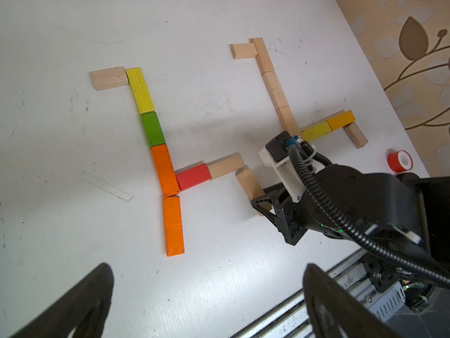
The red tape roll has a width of 58 millimeters.
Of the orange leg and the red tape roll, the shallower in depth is the orange leg.
